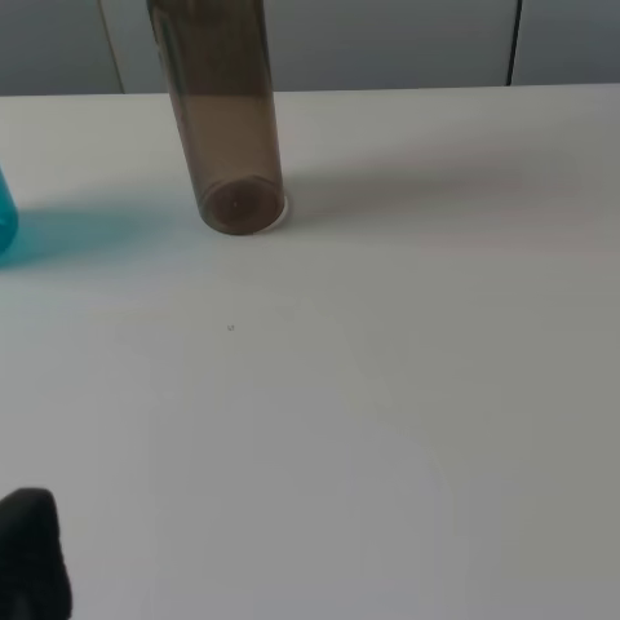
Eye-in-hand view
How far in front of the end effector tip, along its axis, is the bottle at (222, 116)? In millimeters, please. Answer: 298 mm.
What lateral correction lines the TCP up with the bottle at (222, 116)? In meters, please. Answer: 0.051 m left.
